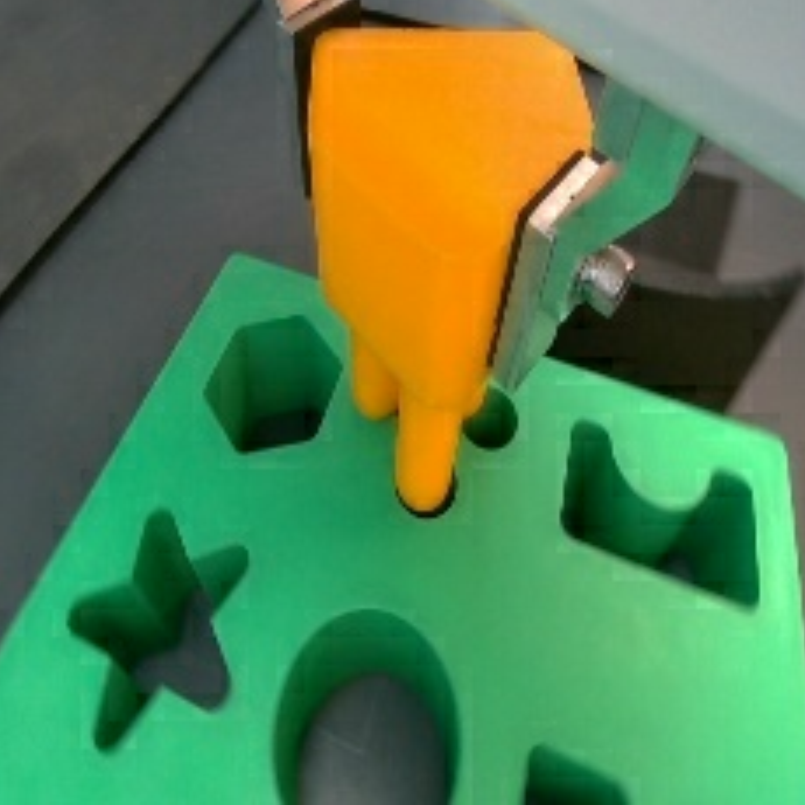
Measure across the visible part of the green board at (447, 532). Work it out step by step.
Actual size ≈ 24.3 cm
Opposite edges: (68, 532), (792, 532)
Size in pixels = 792 − 68 = 724 px
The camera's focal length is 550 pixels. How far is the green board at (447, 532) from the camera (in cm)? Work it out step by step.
Distance = focal length × actual size ÷ size in pixels = 550 × 24.3 ÷ 724 = 18.5 cm
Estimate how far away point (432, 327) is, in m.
0.126
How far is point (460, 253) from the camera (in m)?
0.112
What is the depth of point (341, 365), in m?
0.220
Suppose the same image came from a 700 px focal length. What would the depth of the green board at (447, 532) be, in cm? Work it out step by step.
Distance = focal length × actual size ÷ size in pixels = 700 × 24.3 ÷ 724 = 23.5 cm
